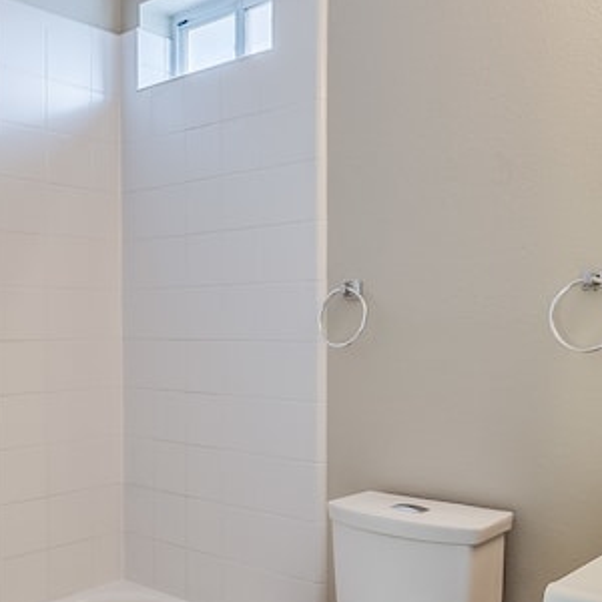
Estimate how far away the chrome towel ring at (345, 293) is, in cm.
200.8
